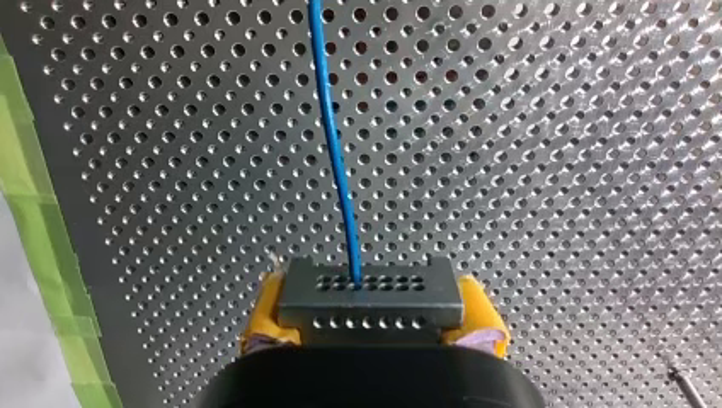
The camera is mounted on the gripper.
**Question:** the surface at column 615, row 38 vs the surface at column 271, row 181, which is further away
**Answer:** the surface at column 271, row 181

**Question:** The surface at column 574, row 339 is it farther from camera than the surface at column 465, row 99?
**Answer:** yes

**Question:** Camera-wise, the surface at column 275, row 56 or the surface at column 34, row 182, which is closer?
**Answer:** the surface at column 275, row 56

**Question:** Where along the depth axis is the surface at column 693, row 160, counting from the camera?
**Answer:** about 376 mm

